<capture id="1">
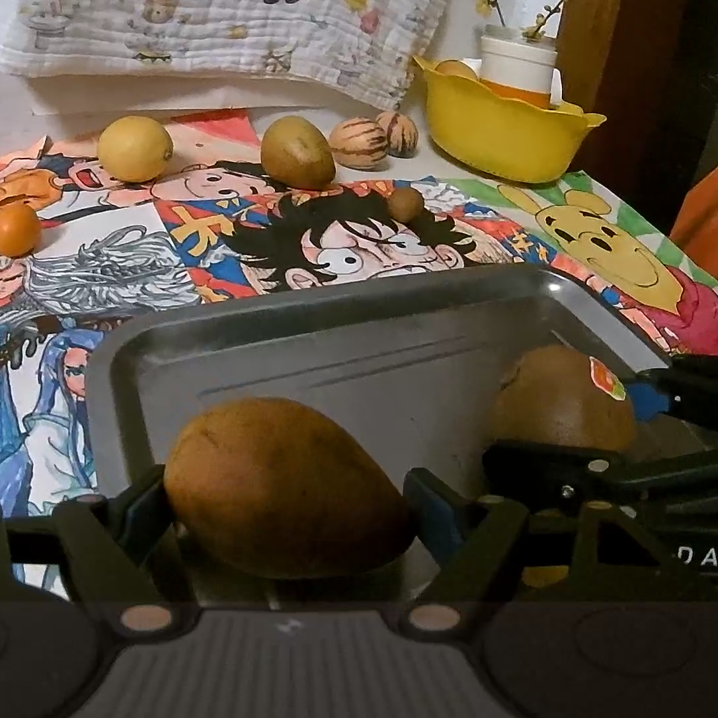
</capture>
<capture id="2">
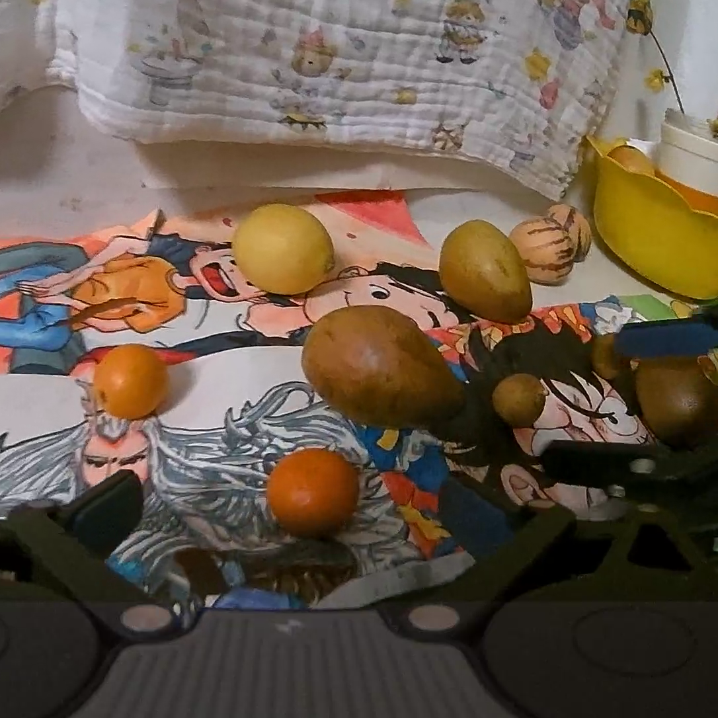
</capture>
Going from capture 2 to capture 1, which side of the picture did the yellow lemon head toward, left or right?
left

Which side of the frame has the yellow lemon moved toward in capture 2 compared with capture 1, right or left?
right

